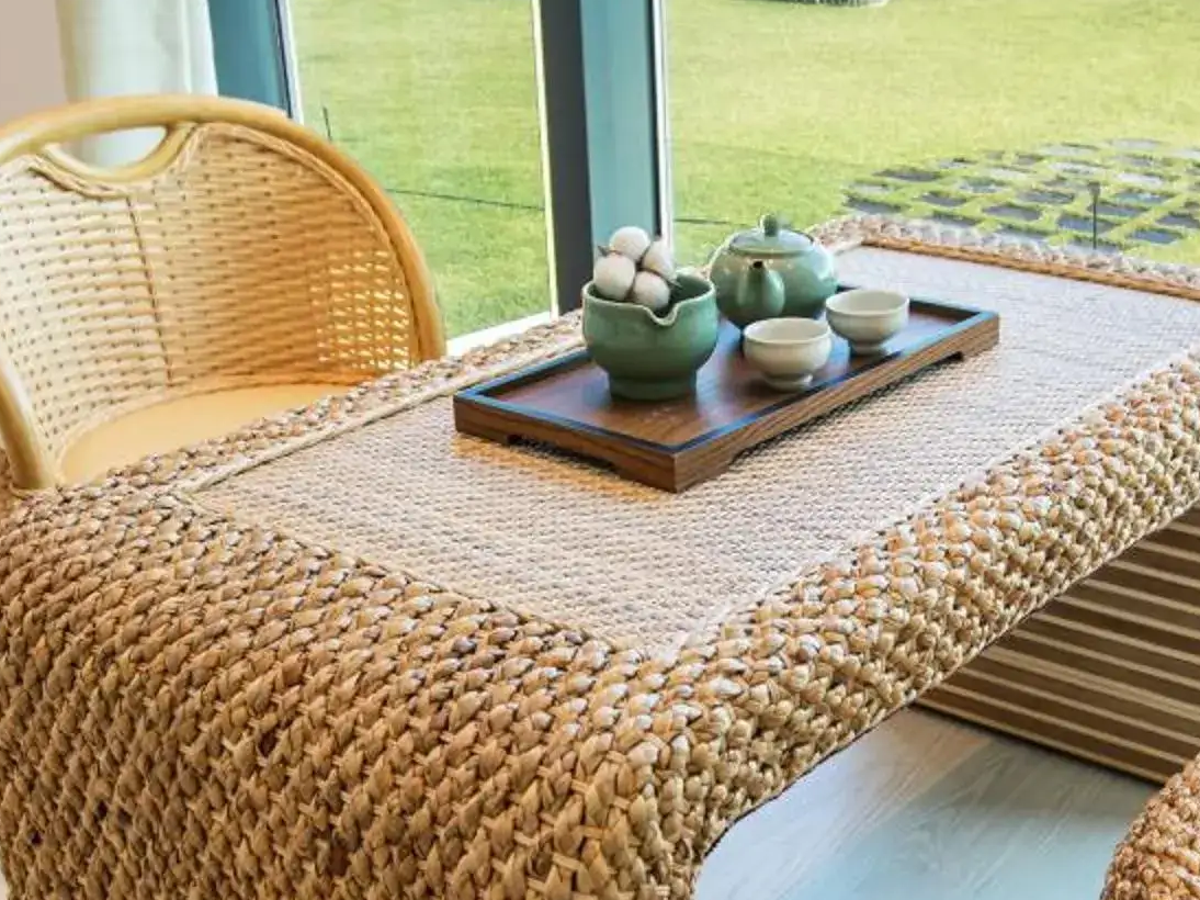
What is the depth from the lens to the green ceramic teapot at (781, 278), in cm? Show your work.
Edge pixels: (707, 272), (837, 272)
Real span across the view ≈ 11.3 cm
Span in pixels = 837 − 707 = 130 px
Focal length ≈ 1780 px
Distance from the camera = focal length × real span / span in pixels = 1780 × 11.3 / 130 = 154.7 cm
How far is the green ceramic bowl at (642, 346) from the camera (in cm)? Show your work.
Edge pixels: (582, 330), (719, 330)
Real span across the view ≈ 10.9 cm
Span in pixels = 719 − 582 = 137 px
Distance from the camera = focal length × real span / span in pixels = 1780 × 10.9 / 137 = 141.6 cm
